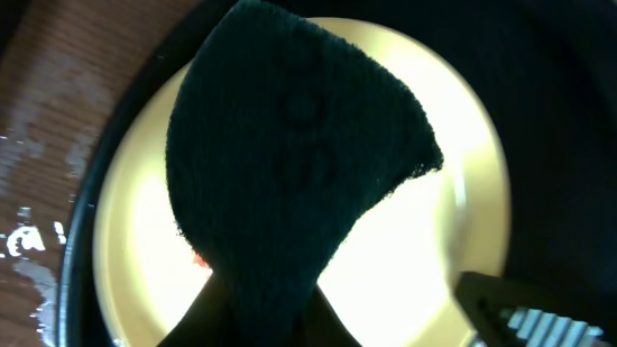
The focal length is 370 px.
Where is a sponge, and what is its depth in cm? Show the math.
Pixel: (301, 135)
Opposite edges: (193, 246), (365, 55)
Size in the image = sqrt((365 - 193)^2 + (246 - 55)^2) = 257 px
True size ≈ 5.4 cm
Distance = focal length * true size / size in the image = 370 * 5.4 / 257 = 7.8 cm
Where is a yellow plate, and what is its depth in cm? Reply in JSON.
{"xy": [441, 222], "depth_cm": 20.4}
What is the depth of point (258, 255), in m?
0.07
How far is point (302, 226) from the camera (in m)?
0.07
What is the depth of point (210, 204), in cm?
7.5
